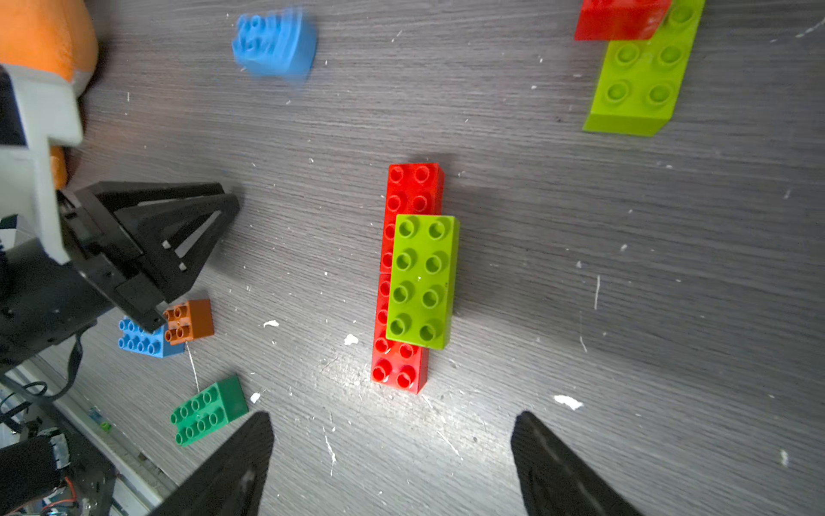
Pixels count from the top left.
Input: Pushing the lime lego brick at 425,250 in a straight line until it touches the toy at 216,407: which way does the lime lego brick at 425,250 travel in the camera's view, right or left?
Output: left
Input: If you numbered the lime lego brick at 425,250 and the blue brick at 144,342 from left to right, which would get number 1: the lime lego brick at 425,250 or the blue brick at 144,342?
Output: the blue brick
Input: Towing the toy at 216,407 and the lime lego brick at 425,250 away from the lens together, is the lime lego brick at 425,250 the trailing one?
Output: yes
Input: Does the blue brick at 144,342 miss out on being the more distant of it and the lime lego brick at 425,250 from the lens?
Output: no
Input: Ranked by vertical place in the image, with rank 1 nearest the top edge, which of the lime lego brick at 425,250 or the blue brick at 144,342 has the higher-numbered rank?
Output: the blue brick
